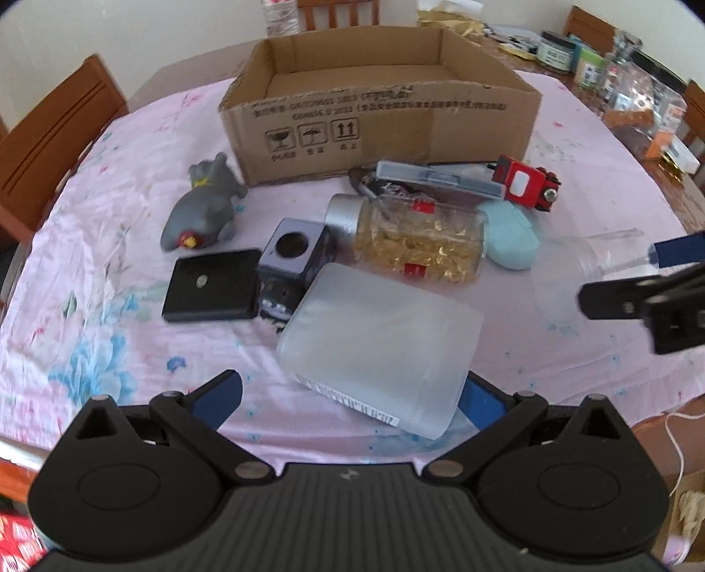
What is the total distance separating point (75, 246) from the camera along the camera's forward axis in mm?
242

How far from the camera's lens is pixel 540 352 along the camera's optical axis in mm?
173

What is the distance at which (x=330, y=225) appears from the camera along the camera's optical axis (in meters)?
0.18

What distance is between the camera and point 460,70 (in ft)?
1.07

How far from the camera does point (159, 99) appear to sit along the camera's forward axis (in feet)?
1.40

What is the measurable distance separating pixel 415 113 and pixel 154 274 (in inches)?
9.04

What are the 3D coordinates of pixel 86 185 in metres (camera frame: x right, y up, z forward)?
(-0.335, 0.141, 0.301)

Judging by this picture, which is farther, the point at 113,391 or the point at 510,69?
the point at 510,69

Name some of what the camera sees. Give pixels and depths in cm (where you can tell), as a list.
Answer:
- glass bottle (414, 240)
- open corrugated cardboard box (384, 119): 21.5 cm
- flat matte black plate (212, 291): 19.8 cm
- dark cube (293, 255): 15.9 cm

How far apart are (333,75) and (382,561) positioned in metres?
0.46

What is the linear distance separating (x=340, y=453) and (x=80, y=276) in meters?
0.27

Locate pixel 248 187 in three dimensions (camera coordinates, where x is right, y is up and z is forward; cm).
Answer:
(-8.5, 9.2, 25.9)

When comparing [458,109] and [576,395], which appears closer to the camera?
[576,395]

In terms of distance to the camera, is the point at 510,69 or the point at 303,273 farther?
the point at 510,69

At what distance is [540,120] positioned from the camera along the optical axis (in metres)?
0.31

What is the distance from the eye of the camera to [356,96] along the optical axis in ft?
0.65

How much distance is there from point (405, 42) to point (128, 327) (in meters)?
0.46

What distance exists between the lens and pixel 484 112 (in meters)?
0.21
